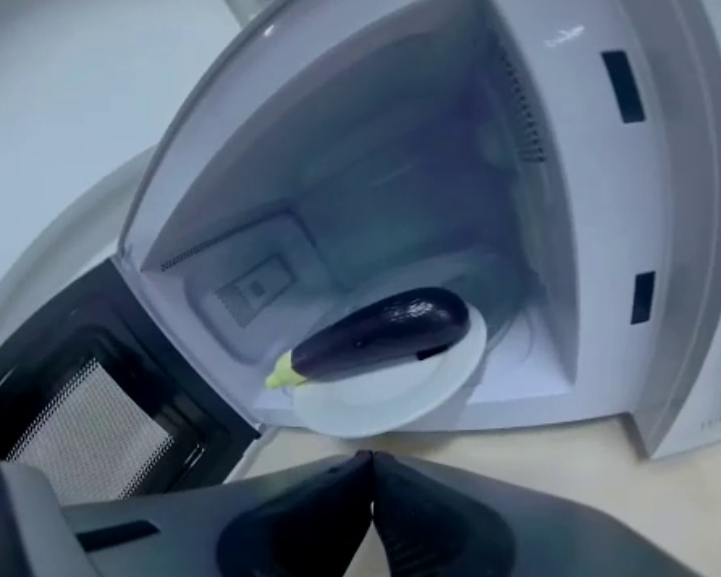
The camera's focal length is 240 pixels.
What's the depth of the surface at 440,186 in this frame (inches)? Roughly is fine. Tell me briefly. Relative to the camera, the surface at 440,186 sits at a depth of 12 inches.
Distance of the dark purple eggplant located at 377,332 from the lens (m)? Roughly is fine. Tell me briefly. The dark purple eggplant located at 377,332 has a depth from the camera of 0.15 meters.
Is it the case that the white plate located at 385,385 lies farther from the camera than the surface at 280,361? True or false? false
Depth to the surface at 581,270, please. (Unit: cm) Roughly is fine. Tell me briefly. The range from the camera to the surface at 581,270 is 8 centimeters.
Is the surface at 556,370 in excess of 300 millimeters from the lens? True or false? false
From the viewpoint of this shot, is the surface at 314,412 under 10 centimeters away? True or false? false
